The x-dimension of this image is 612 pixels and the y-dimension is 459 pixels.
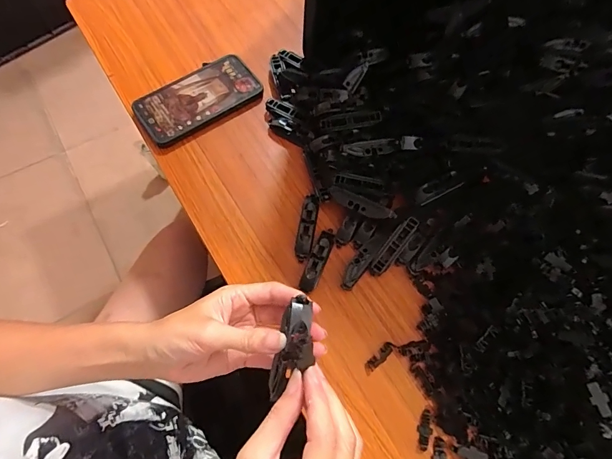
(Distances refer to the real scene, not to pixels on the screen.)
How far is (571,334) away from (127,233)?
3.761 ft

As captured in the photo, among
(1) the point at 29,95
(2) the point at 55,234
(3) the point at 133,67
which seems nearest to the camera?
(3) the point at 133,67

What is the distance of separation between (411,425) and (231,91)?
0.45 m

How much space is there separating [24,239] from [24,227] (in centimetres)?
3.3

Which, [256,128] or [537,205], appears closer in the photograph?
[537,205]

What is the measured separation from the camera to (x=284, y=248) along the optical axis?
42.6 cm

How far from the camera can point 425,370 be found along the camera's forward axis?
38.4 cm

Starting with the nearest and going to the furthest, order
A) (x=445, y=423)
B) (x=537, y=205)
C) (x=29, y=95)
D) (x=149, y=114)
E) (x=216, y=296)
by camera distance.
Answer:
1. (x=216, y=296)
2. (x=445, y=423)
3. (x=537, y=205)
4. (x=149, y=114)
5. (x=29, y=95)

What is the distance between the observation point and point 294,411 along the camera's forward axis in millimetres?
228

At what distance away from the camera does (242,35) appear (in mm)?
574

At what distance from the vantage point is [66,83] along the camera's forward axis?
1.28 meters

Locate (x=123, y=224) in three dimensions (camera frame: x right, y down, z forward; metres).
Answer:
(-0.562, -0.014, 1.159)

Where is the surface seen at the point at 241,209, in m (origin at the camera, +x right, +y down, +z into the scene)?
(-0.078, -0.025, 0.458)

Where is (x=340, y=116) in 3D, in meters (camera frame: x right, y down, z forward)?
(0.043, -0.138, 0.457)

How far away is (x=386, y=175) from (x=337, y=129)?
0.273 ft

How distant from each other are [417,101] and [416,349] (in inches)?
11.26

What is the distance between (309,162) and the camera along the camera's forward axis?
0.47 metres

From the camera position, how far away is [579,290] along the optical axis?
13.91 inches

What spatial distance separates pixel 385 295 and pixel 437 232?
0.09 m

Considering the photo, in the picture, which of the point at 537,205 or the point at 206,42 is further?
the point at 206,42

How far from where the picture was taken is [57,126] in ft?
4.12

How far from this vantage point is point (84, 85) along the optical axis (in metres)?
1.27

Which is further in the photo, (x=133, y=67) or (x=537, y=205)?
(x=133, y=67)
